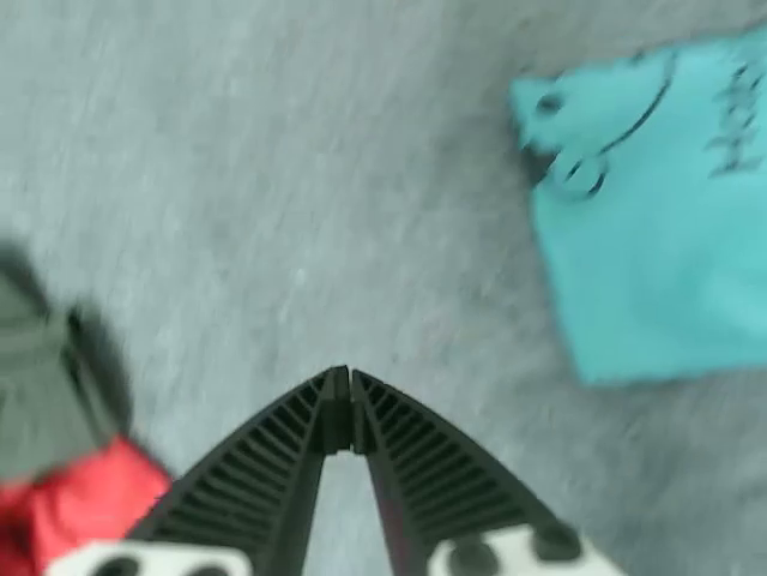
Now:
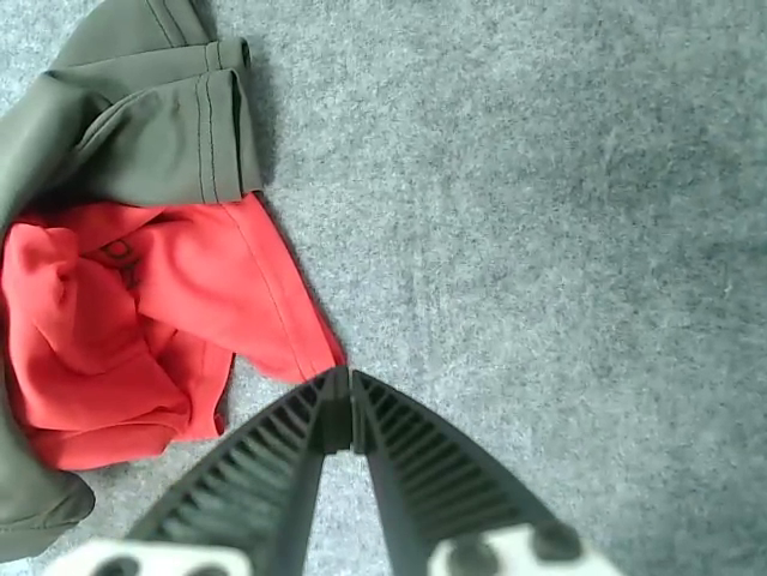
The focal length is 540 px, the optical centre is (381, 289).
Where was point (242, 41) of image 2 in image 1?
[73, 310]
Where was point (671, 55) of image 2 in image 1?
[440, 234]
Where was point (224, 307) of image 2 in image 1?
hidden
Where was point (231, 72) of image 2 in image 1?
[66, 347]
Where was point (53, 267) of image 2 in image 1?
out of view
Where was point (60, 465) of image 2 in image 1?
out of view
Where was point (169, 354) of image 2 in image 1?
out of view
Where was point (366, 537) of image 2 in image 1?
out of view
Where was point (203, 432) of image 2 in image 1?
out of view
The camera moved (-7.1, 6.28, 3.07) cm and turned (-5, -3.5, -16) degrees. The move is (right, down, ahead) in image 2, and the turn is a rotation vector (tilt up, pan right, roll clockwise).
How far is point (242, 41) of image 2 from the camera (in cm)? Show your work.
In image 1: (73, 310)
Lens distortion: small
With the camera's turn undone = (73, 310) rotated by (5, 3.5, 16) degrees = (125, 184)
Disparity in y = 184 - 41 = 143 px
Pixels from centre = 184 - 289 = -105 px
Depth = (focal length * move down - pixels from centre * move ahead) / disparity = (540 * 6.28 - (-105) * 3.07) / 143 = (3391.2 - (-322.35)) / 143 = 3713.55 / 143 = 26.0 cm
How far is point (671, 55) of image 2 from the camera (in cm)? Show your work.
In image 1: (440, 234)
Lens distortion: small
With the camera's turn undone = (440, 234) rotated by (5, 3.5, 16) degrees = (494, 209)
Disparity in x = 494 - 671 = -177 px
Pixels from centre = 494 - 381 = 113 px
Depth = (focal length * move right - pixels from centre * move ahead) / disparity = (540 * (-7.1) - 113 * 3.07) / (-177) = (-3834 - 346.91) / (-177) = -4180.91 / (-177) = 23.6 cm
